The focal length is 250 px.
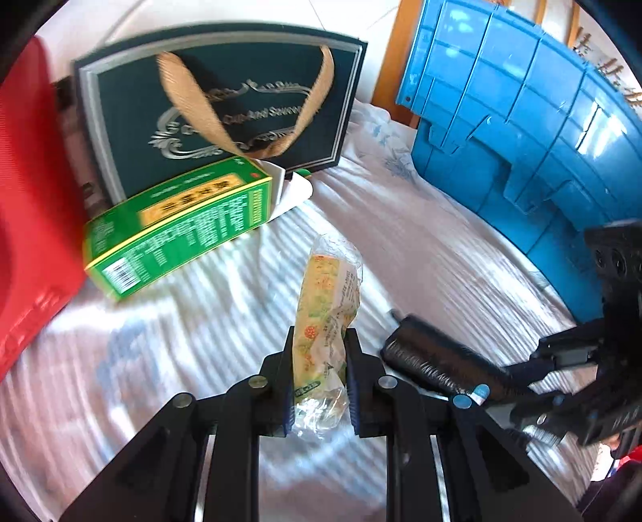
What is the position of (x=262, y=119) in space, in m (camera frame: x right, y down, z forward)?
(-0.051, -0.125, 0.189)

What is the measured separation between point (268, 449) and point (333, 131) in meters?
0.302

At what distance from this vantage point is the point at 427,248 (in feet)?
0.814

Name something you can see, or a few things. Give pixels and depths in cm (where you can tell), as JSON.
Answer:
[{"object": "red gift bag", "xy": [31, 193]}, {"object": "snack packet", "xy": [327, 306], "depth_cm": 10.5}, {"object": "green carton", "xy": [180, 221], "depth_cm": 14.8}, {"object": "tan ribbon handle", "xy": [195, 104], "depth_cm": 13.0}, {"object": "white striped cloth", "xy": [180, 322], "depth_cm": 15.2}, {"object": "blue plastic crate", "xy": [522, 132]}]

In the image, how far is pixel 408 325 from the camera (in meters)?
0.154

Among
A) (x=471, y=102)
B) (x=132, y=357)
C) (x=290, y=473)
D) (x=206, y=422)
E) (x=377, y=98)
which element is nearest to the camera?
(x=206, y=422)

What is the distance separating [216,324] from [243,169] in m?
0.122

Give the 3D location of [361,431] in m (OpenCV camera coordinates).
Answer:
(0.013, 0.053, 0.063)

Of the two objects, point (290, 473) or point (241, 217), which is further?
point (241, 217)

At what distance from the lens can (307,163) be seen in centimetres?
27.1

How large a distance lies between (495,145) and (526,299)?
18.5 cm

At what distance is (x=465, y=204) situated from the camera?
0.290m

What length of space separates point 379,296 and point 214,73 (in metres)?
0.217

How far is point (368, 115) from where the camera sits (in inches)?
17.65

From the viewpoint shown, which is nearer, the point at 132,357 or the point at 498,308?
the point at 132,357

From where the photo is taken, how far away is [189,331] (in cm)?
14.9

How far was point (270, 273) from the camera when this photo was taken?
0.192 m

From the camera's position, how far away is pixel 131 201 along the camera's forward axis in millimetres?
145
